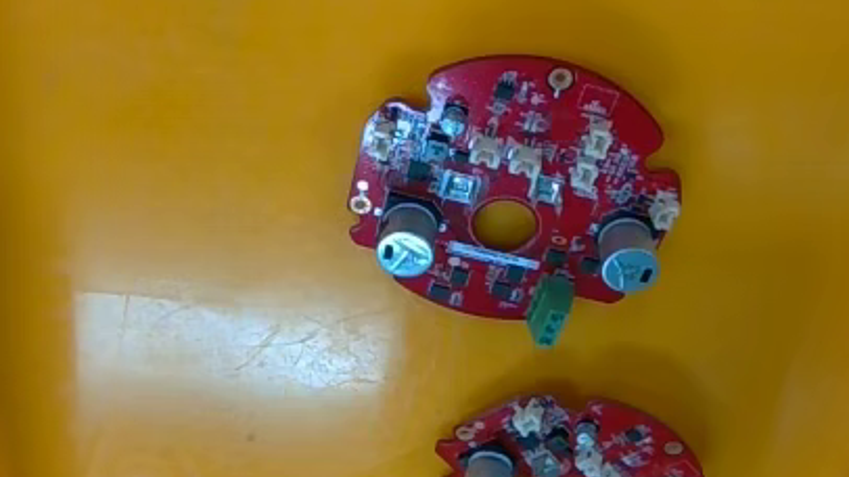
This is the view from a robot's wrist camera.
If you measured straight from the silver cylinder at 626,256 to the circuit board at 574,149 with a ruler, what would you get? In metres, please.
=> 0.032 m.
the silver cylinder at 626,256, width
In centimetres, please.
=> 1.5 cm.
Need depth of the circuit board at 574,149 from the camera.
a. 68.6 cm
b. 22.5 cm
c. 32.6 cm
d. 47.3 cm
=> b.
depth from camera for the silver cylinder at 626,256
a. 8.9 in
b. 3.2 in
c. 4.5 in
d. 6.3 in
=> a.
